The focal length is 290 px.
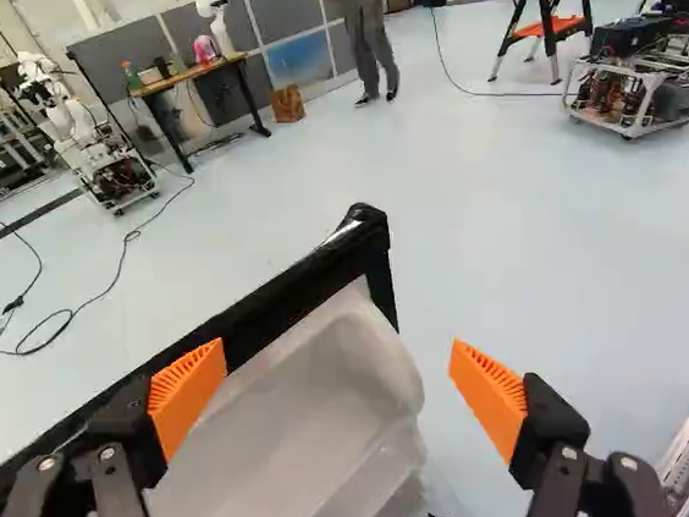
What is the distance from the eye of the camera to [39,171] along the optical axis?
4.064m

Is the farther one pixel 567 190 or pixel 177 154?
pixel 177 154

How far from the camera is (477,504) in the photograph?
0.654 metres

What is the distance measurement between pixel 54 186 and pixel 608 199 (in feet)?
17.866

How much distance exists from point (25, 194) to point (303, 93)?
12.748ft

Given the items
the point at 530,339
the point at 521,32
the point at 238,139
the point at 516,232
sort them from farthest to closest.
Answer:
the point at 238,139 → the point at 521,32 → the point at 516,232 → the point at 530,339

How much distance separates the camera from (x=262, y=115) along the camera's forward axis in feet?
11.381

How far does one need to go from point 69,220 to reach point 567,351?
379.7 cm

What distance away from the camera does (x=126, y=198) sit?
8.239 feet

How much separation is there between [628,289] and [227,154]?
10.375 feet

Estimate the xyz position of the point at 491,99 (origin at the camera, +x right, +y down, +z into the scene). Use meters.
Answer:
(1.218, -1.308, 2.529)

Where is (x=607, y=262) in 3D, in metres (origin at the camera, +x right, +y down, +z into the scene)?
(1.008, 0.016, 1.121)

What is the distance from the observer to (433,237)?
1433 millimetres

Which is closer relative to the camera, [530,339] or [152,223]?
[530,339]

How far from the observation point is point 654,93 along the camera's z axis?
5.061ft

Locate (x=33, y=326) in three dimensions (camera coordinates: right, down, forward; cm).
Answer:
(-181.3, 39.7, 160.2)

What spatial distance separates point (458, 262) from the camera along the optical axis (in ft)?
4.206

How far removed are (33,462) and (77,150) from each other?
9.785ft

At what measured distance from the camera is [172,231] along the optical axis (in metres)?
2.063

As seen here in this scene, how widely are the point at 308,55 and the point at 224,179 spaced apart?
197.9 centimetres

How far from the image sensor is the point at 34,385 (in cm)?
126.0

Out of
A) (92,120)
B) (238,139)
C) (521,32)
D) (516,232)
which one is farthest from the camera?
(238,139)

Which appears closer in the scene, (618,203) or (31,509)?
(31,509)
